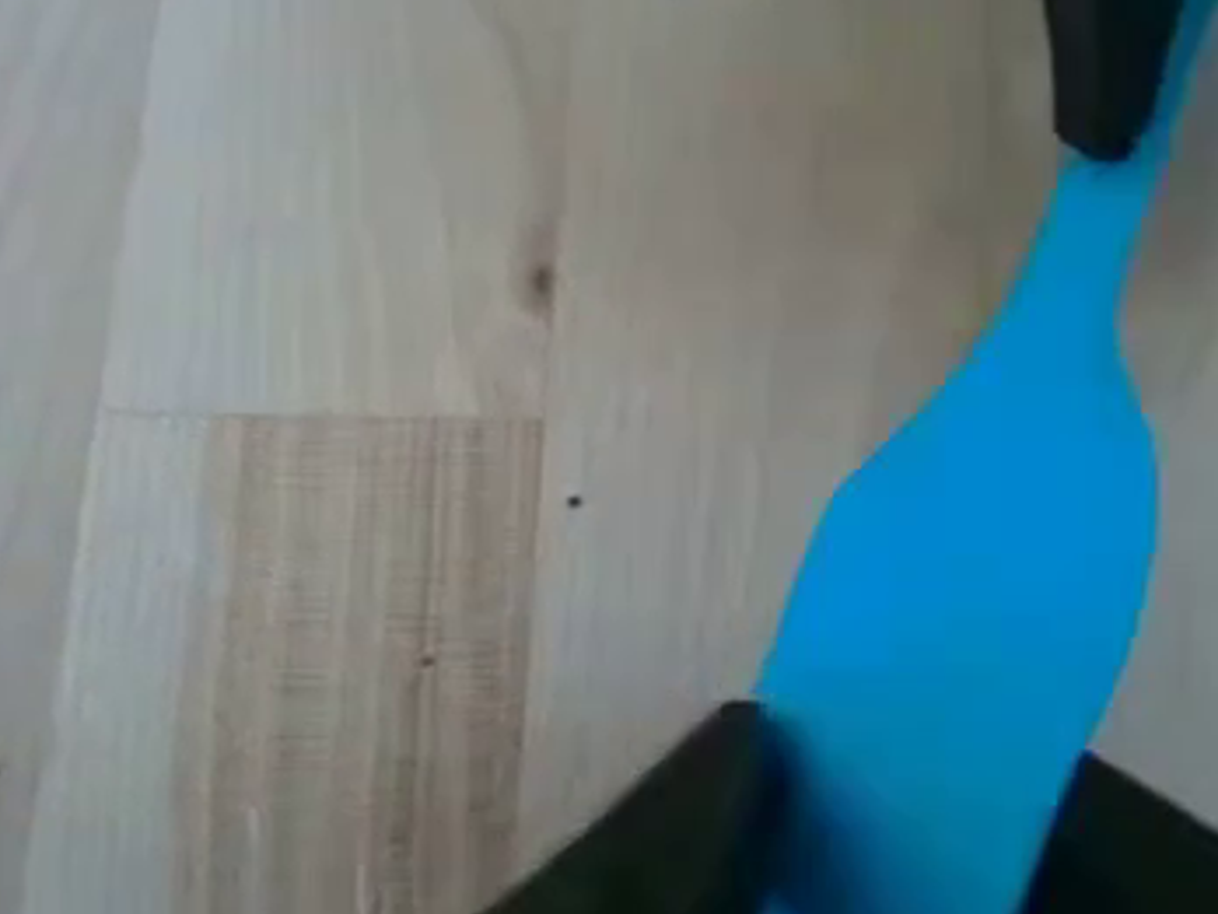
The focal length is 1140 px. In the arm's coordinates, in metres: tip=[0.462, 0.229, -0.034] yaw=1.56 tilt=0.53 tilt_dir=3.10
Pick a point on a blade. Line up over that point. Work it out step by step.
Blade: at (925, 817)
Going straight down, the gripper lands at: (882, 753)
Error right in the picture: about 0.000 m
Error up in the picture: about -0.005 m
Picture right, in the arm's axes = (cos(yaw), sin(yaw)) = (cos(1.56), sin(1.56)) = (0.011, 1.000)
Picture up, in the arm's axes = (-sin(yaw), cos(yaw)) = (-1.000, 0.011)
Move = error right * picture right + error up * picture up = 0.000 * (0.011, 1.000) + (-0.005) * (-1.000, 0.011) = (0.005, 0.000) m
Target = tip + move = (0.462, 0.229) + (0.005, 0.000) = (0.467, 0.229) m
Distance to move = sqrt(0.005^2 + 0.000^2) = 0.005 m
Already lined up (within 0.02 m)? 0.005 < 0.02, so yes
